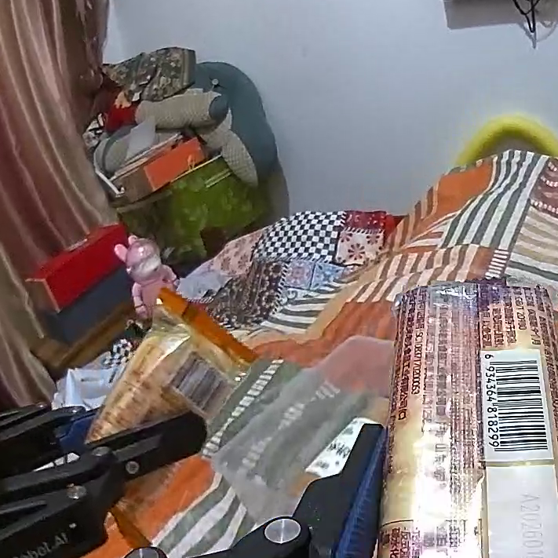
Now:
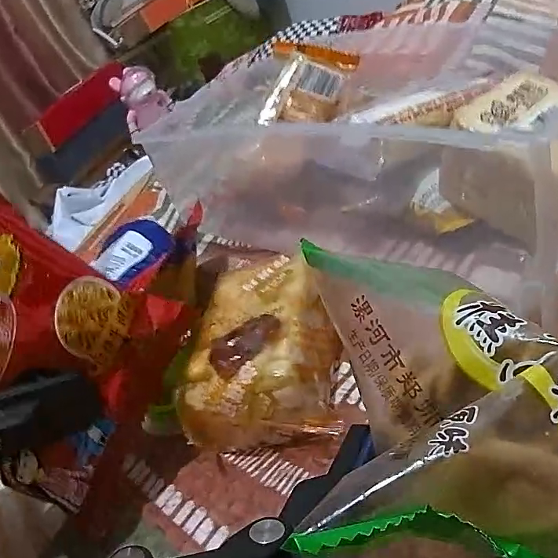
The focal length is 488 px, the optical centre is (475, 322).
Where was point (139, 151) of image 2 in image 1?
[144, 327]
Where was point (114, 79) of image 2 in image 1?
[120, 246]
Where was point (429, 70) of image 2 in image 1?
hidden
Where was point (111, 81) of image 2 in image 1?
[117, 248]
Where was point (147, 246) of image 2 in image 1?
out of view
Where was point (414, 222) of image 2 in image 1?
out of view
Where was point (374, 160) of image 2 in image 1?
out of view
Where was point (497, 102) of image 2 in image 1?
out of view
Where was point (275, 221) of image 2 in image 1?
out of view
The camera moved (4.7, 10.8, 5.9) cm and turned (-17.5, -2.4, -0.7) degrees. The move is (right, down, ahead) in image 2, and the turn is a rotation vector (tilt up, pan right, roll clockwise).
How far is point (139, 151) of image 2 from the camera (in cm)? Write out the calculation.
Match in image 1: (144, 327)
Lens distortion: too large to triangulate
Depth by eye ≈ 85.5 cm
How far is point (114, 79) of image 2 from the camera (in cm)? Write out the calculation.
Match in image 1: (120, 246)
Lens distortion: too large to triangulate
Depth by eye ≈ 79.9 cm
